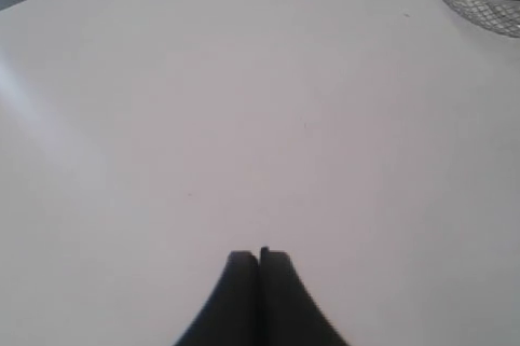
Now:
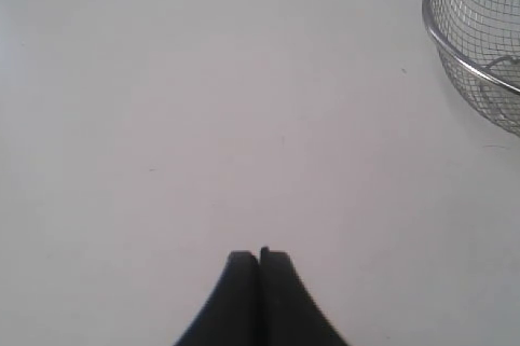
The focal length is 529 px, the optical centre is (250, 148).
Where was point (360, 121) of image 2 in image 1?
[377, 81]
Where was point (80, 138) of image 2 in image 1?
[119, 188]
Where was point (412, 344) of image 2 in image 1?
[488, 286]
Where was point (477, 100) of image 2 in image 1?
[489, 19]
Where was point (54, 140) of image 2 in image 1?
[97, 198]
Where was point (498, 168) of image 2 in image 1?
out of view
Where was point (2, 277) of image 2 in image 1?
[85, 339]
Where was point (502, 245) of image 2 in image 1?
out of view
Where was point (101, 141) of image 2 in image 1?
[139, 184]
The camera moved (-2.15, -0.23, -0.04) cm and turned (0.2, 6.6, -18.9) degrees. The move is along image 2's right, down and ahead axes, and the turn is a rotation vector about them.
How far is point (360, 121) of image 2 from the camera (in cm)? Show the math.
In image 1: (377, 81)
Lens distortion: small
Corrected for the turn = (377, 81) rotated by (-0.2, -6.6, 18.9) degrees = (329, 118)
Parallax in x = 329 − 360 = -31 px
Pixels from centre = 329 − 250 = 79 px
Depth = (focal length × move right − pixels from centre × move ahead) ÷ parallax = (529 × (-2.15) − 79 × (-0.04)) ÷ (-31) = (-1137.35 − (-3.16)) ÷ (-31) = -1134.19 ÷ (-31) = 36.6 cm
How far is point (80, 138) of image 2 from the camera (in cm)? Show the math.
In image 1: (119, 188)
Lens distortion: small
Corrected for the turn = (119, 188) rotated by (-0.2, -6.6, 18.9) degrees = (47, 135)
Parallax in x = 47 − 80 = -33 px
Pixels from centre = 47 − 250 = -203 px
Depth = (focal length × move right − pixels from centre × move ahead) ÷ parallax = (529 × (-2.15) − (-203) × (-0.04)) ÷ (-33) = (-1137.35 − 8.12) ÷ (-33) = -1145.47 ÷ (-33) = 34.7 cm
